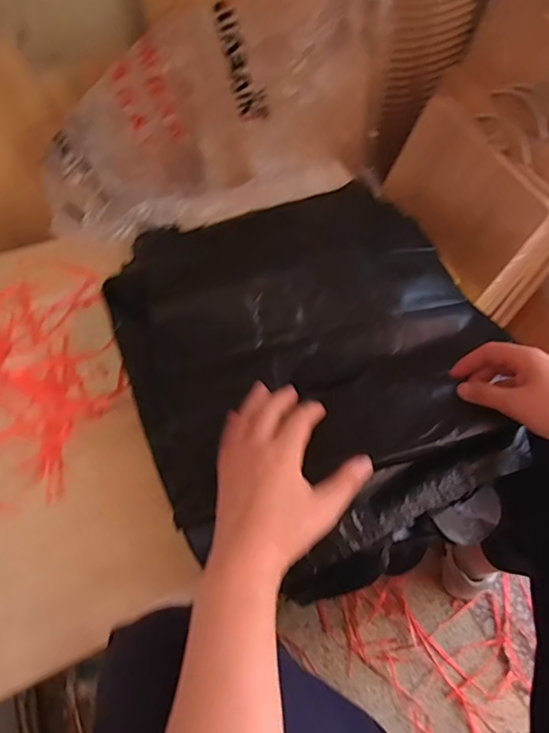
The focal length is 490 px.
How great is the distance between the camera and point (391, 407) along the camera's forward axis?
45.5cm

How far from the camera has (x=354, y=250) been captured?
0.549 meters

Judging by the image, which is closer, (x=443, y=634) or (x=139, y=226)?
(x=139, y=226)

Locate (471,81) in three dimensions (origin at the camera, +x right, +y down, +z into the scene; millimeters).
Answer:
(266, -381, 662)

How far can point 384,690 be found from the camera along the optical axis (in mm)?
702

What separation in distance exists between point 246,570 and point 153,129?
54.4 cm

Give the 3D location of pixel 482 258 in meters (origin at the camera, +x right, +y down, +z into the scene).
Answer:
(0.272, -0.140, 0.626)

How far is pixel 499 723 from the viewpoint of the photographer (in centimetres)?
66.6

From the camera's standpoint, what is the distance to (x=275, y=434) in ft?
1.230

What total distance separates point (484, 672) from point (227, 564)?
2.059 feet

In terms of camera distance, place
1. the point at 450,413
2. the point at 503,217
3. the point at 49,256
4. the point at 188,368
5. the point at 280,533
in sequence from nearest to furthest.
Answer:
1. the point at 280,533
2. the point at 450,413
3. the point at 188,368
4. the point at 503,217
5. the point at 49,256

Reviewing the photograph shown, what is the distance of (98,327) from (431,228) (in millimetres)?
472

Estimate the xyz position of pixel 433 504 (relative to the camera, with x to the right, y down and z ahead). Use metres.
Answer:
(0.134, 0.117, 0.398)

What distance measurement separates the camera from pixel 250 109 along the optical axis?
2.041 ft

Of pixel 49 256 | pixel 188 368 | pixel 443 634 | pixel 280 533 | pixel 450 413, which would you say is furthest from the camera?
pixel 443 634

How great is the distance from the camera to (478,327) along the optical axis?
50.9 cm

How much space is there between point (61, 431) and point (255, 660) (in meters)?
0.331

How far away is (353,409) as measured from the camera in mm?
452

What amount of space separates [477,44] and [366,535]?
69.0cm

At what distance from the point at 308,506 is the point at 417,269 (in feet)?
1.022

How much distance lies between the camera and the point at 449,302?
20.36 inches

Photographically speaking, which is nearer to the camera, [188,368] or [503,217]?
[188,368]

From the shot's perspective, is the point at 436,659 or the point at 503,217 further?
the point at 436,659
